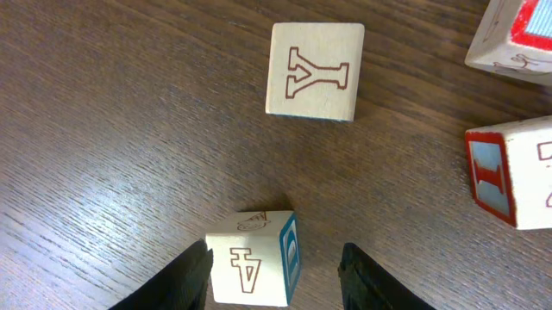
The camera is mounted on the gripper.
How far off are the gripper fingertips from the block at (315, 47)? Use inches. 2.8 inches
